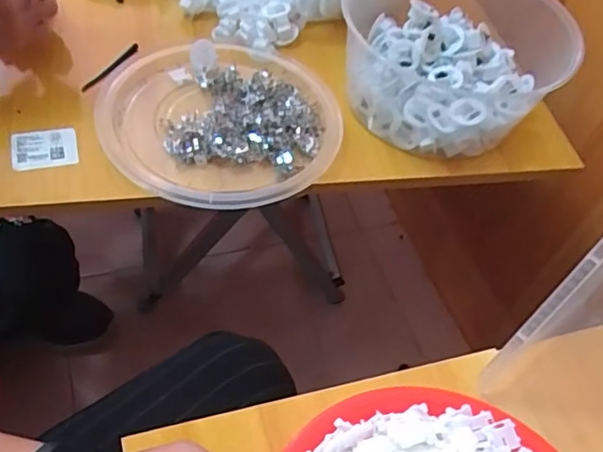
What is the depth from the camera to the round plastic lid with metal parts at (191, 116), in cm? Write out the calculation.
Opposite edges: (94, 125), (343, 125)
True size across the line of sight ≈ 25.0 cm
Size in pixels = 343 - 94 = 249 px
Focal length ≈ 580 px
Distance from the camera = focal length * true size / size in pixels = 580 * 25.0 / 249 = 58.2 cm
